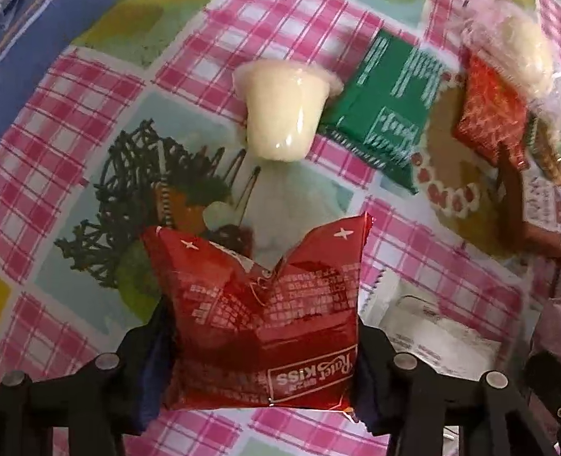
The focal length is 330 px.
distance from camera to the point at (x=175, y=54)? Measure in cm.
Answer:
Approximately 15.3 centimeters.
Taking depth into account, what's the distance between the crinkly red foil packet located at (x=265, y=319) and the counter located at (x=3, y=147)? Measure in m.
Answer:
About 0.173 meters.
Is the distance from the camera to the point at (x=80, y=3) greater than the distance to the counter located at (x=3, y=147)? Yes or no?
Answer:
yes
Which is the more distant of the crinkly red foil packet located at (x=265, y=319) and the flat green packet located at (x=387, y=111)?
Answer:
It's the flat green packet.
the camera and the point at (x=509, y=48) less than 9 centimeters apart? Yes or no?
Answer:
no
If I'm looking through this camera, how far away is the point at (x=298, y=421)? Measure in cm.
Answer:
The depth is 13.0 centimeters.
